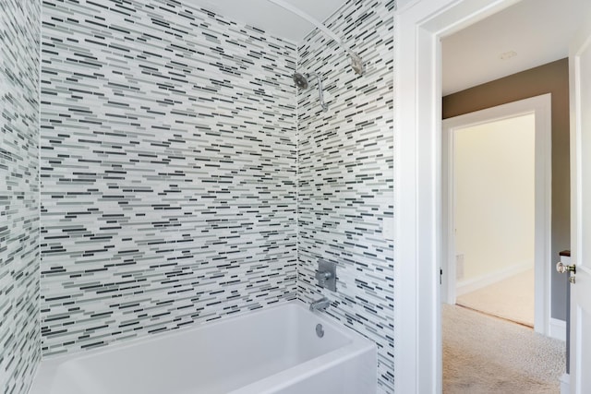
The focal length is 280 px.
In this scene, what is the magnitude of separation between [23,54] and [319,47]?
154 centimetres

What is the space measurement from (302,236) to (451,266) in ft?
7.36

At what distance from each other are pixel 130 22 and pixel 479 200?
426 centimetres

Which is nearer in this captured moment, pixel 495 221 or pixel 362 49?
pixel 362 49

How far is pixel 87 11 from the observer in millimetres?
1378

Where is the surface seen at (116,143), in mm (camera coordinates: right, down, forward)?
(-935, -280, 1445)

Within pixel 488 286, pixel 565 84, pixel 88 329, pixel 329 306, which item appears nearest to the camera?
pixel 88 329

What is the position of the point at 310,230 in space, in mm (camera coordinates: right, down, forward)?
(108, 235, 1952)

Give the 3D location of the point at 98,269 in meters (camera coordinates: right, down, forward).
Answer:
(-1.00, 0.37, 1.40)

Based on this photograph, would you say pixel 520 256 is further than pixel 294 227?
Yes

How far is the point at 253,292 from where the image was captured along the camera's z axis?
1888 millimetres

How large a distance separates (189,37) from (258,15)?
0.46 m

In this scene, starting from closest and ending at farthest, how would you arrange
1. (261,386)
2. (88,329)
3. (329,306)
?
(261,386), (88,329), (329,306)

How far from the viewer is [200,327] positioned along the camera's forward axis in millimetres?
1668

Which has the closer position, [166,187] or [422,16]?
[422,16]

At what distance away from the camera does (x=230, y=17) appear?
1.77 m

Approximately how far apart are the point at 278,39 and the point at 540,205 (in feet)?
8.99

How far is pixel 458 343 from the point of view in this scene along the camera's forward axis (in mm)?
2418

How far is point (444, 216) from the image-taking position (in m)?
3.23

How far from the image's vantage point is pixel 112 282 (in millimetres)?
1436

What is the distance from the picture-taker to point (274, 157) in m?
1.98

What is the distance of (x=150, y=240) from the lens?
153cm

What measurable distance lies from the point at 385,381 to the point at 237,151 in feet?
5.08
